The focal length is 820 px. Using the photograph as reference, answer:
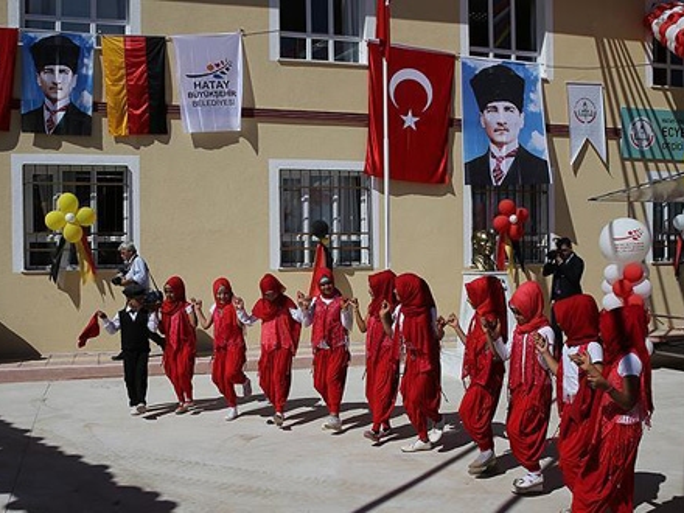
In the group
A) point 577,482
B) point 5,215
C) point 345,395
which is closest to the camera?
point 577,482

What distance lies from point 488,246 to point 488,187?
1.05m

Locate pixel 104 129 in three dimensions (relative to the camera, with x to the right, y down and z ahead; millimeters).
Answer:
(-3363, -1799, 11417)

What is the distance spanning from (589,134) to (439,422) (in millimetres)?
8554

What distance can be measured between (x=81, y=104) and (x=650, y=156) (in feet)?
31.5

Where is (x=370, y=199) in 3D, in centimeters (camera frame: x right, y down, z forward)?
(44, -88, 1271)

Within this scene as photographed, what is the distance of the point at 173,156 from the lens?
11.7 metres

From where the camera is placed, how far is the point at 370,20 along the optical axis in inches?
502

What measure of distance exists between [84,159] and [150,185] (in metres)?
0.97

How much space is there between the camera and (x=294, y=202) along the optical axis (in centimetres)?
1249

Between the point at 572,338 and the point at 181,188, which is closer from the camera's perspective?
the point at 572,338

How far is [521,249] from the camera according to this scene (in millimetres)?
13524

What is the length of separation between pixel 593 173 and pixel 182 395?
886cm

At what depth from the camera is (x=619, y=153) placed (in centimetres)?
1436

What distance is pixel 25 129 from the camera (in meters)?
11.0

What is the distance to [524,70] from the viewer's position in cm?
1367

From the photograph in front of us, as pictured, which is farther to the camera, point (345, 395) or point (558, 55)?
point (558, 55)

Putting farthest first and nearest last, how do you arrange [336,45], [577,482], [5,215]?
[336,45]
[5,215]
[577,482]

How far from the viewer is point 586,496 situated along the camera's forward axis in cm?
463

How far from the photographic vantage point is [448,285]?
1315 cm

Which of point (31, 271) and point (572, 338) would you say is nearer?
point (572, 338)

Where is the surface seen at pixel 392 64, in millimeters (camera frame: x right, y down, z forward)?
(779, -2985, 12775)

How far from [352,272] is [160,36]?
14.7ft
